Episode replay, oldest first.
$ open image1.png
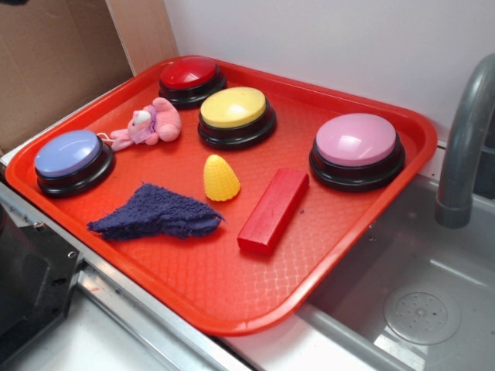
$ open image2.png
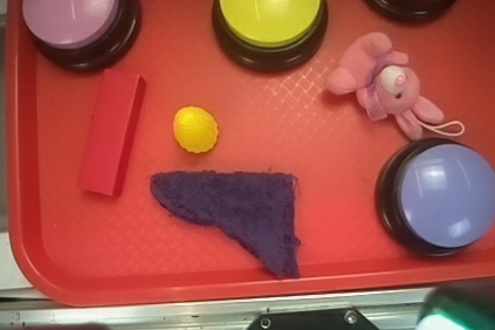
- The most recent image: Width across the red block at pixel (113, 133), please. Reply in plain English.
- I'd say 0.034 meters.
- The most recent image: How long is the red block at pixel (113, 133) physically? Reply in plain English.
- Roughly 0.093 meters at its longest.
